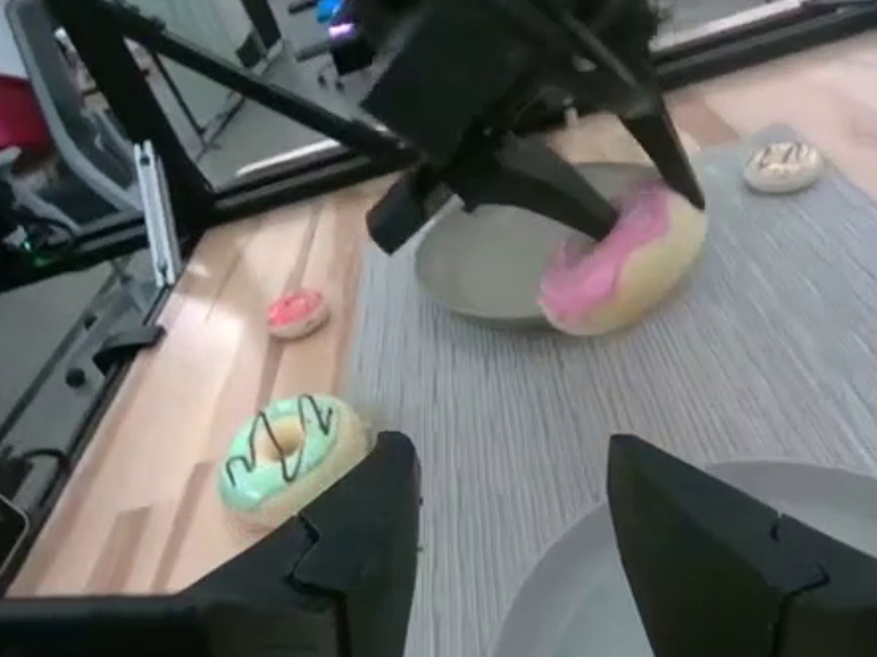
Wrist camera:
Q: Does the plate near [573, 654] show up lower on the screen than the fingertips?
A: yes
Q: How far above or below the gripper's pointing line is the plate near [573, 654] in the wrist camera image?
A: 13.5 centimetres down
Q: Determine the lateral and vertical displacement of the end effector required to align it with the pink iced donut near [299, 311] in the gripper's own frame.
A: 12.6 centimetres to the left, 8.7 centimetres down
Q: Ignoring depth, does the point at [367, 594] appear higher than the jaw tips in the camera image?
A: no
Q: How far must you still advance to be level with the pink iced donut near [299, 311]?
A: 36.2 centimetres
